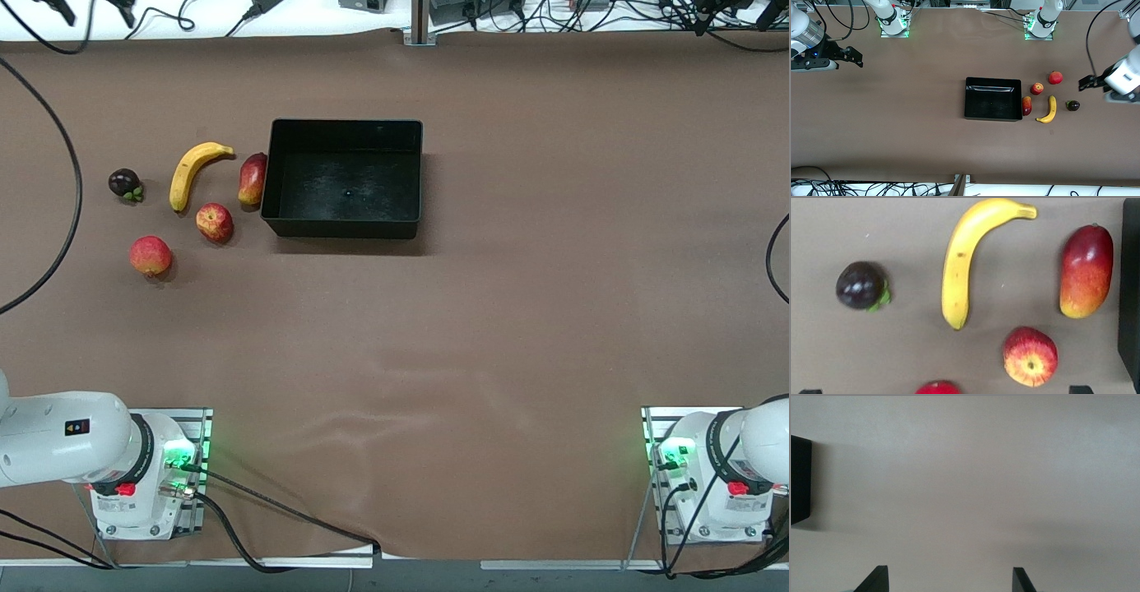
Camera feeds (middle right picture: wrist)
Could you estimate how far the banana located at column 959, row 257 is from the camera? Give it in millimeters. Around 521 millimeters
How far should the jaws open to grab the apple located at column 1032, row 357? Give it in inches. Around 2.7 inches
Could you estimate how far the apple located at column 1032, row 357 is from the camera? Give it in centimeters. Around 51.1 centimeters
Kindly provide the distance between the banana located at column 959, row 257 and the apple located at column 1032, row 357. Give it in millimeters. Around 152 millimeters
